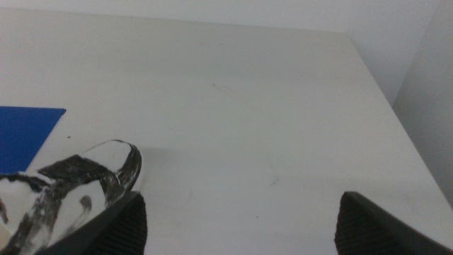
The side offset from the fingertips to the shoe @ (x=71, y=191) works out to 0.111 m left.
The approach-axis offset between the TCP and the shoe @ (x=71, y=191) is 0.089 m.
